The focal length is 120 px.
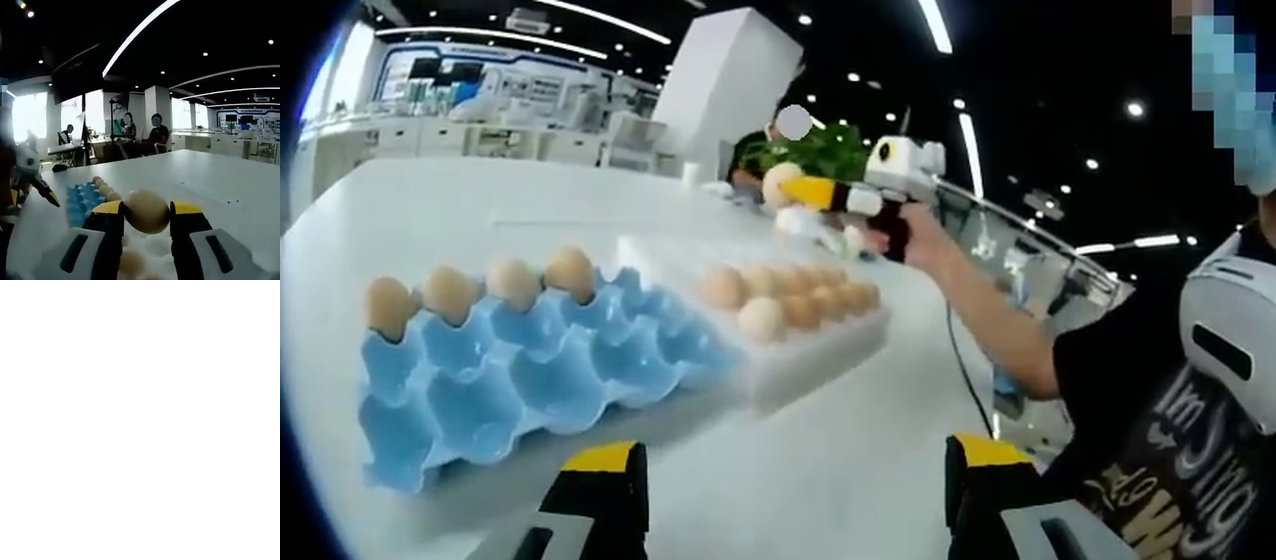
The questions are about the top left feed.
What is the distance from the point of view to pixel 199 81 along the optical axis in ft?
13.341

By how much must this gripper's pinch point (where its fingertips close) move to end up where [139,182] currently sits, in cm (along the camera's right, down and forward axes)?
(-2.1, 11.2, 35.8)

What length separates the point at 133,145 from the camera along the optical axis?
237.1cm

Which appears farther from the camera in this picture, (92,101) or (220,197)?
(92,101)

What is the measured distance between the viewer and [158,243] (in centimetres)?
14.8

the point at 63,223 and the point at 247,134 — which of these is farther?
the point at 247,134

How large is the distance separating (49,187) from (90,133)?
3.035m

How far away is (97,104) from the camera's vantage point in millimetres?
4591

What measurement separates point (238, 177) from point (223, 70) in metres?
4.054

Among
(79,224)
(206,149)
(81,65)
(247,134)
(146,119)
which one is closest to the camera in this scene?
(79,224)

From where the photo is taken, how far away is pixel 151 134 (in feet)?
8.381

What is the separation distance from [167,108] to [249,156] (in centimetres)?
353.1

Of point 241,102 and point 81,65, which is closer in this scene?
point 81,65

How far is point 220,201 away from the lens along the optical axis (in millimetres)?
275

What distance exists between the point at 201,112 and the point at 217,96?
126.7 cm

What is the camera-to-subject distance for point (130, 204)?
0.098 metres

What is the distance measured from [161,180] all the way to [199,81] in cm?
497.9

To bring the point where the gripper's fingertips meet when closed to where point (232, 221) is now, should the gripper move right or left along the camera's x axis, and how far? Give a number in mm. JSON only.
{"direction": "right", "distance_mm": 198}

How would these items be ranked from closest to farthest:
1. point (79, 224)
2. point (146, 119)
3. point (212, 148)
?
point (79, 224) → point (212, 148) → point (146, 119)

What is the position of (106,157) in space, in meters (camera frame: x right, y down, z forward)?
(-0.753, 0.380, 2.674)

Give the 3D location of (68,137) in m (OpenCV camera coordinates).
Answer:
(-1.651, -0.074, 2.507)

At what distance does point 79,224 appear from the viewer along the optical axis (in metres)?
0.191

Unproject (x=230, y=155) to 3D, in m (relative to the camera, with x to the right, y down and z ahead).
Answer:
(1.844, 0.300, 2.007)

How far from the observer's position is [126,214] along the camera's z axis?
93mm

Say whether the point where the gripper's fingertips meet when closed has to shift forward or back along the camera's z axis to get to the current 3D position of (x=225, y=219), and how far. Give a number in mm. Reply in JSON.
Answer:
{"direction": "forward", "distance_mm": 72}

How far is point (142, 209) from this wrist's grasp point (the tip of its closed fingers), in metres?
0.036

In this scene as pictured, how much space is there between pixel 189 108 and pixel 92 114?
448.3 cm
